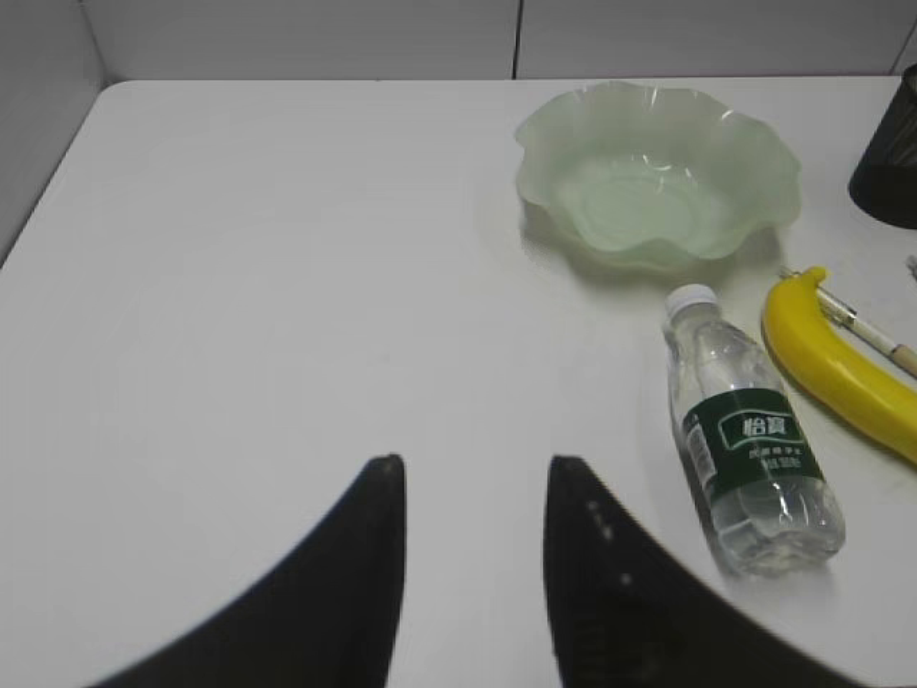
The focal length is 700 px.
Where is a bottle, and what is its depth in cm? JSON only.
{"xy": [778, 522], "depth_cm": 32.6}
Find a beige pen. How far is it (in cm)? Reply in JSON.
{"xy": [836, 308], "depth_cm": 48.4}
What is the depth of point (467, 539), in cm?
36.7
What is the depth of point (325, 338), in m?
0.46
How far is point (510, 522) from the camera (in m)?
0.37
